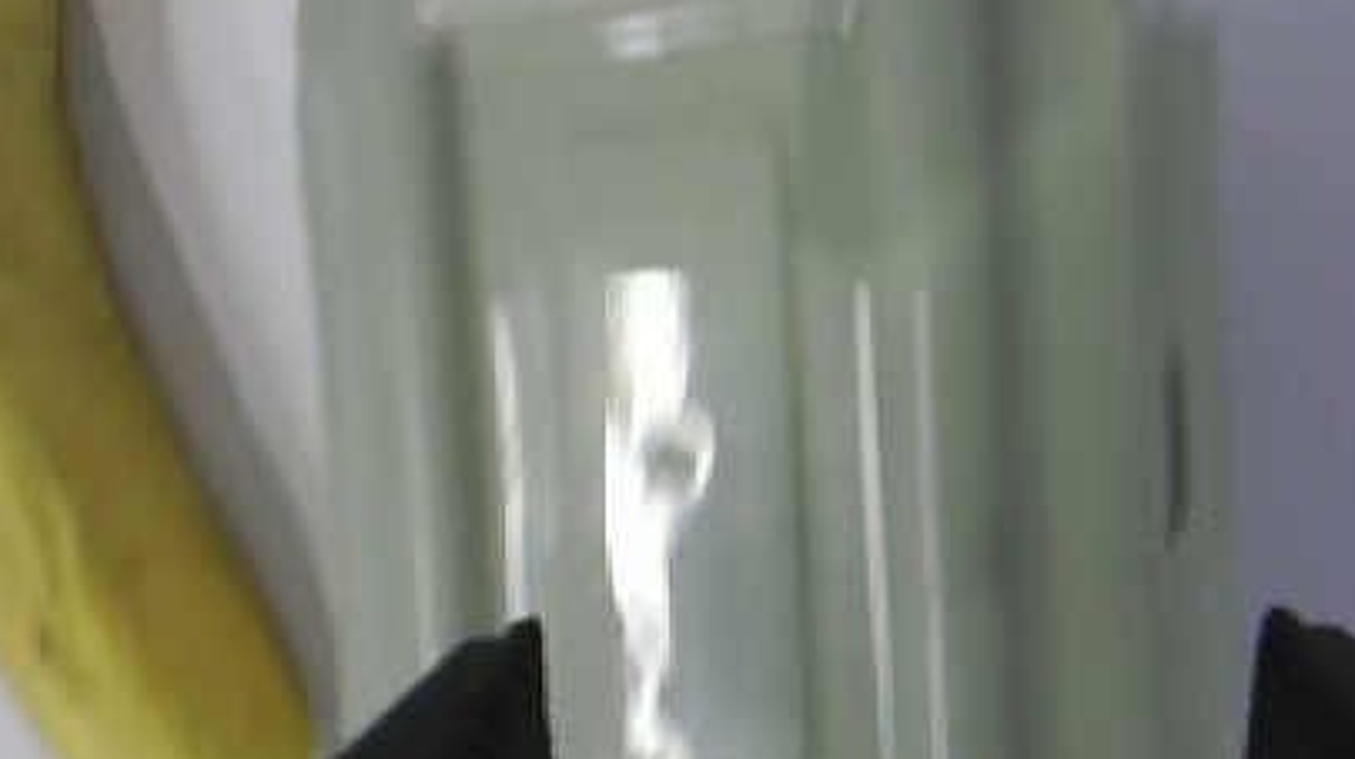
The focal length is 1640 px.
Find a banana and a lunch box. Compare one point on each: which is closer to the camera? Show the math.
Banana: pixel (28, 352), depth ≈ 25.6 cm
Lunch box: pixel (747, 419), depth ≈ 17.6 cm
Comparison: 17.6 < 25.6
Closer: lunch box
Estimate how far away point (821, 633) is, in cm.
17.6
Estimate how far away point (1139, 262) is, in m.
0.167
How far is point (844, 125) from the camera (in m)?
0.167
